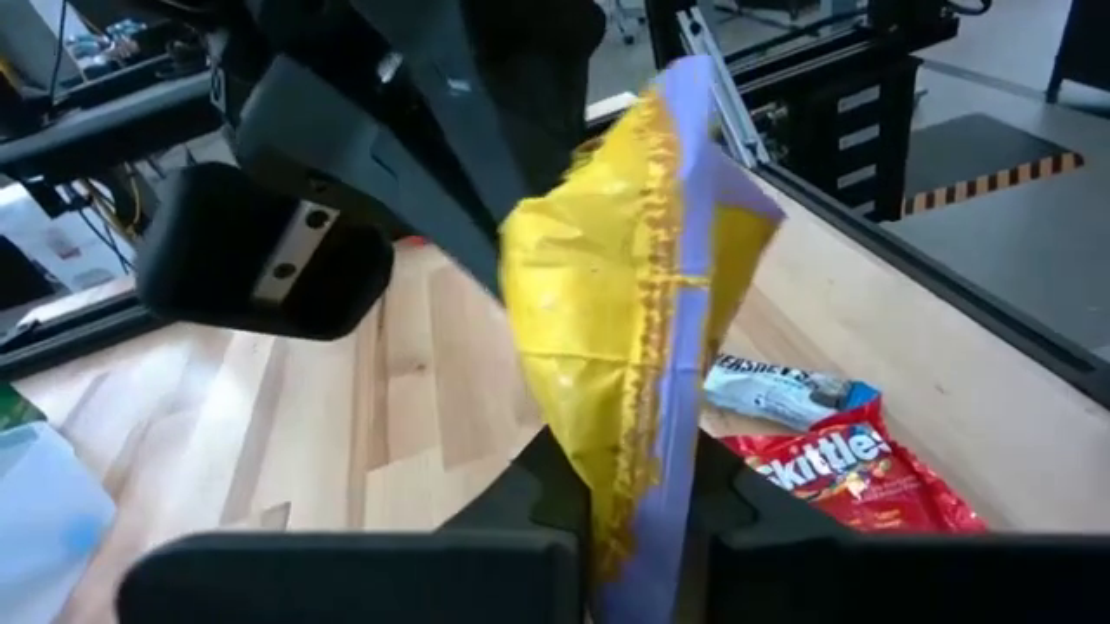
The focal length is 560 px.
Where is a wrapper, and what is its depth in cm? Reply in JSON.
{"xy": [630, 250], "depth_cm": 7.4}
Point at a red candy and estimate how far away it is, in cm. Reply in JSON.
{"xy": [845, 468], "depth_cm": 21.1}
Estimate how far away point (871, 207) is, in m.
0.622
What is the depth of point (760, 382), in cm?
25.5
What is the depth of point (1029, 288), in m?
1.394
